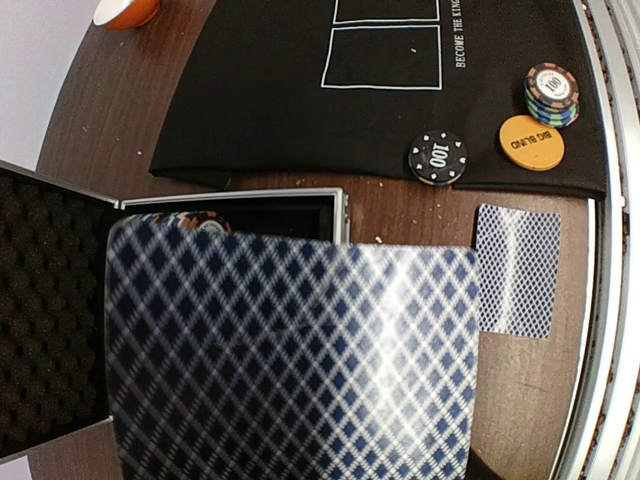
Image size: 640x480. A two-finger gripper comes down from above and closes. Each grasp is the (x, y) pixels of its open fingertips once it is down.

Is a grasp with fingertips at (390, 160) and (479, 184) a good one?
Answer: Yes

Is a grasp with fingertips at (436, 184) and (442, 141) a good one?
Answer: No

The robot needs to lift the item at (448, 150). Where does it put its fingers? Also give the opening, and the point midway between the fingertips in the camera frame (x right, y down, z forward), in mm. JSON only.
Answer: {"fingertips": [[396, 158], [478, 166]], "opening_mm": 59, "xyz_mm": [75, -60, 220]}

